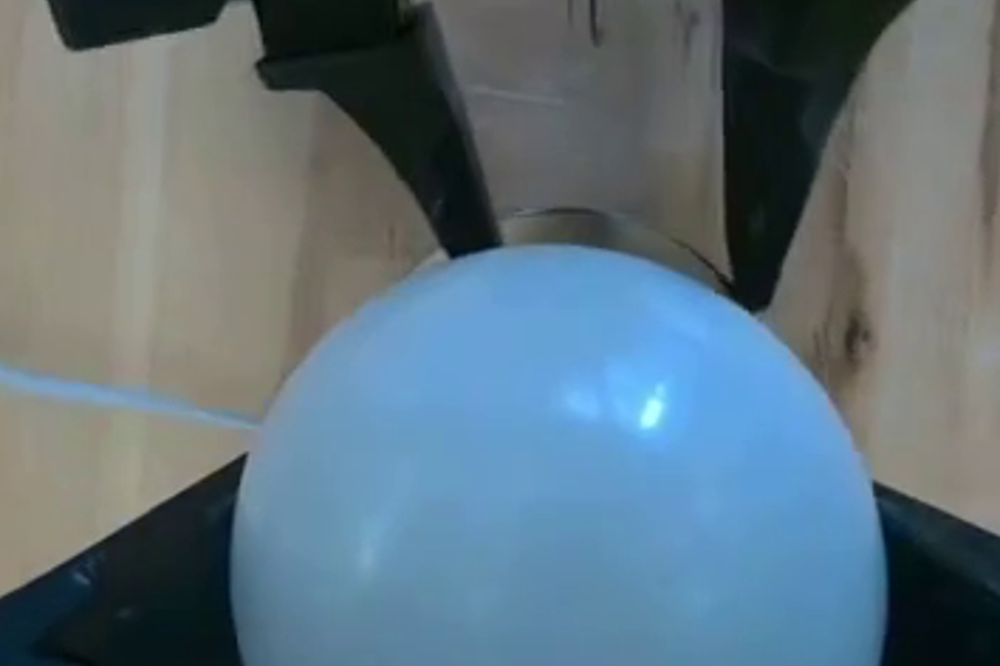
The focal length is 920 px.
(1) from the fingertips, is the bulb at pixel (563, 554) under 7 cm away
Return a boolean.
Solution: True
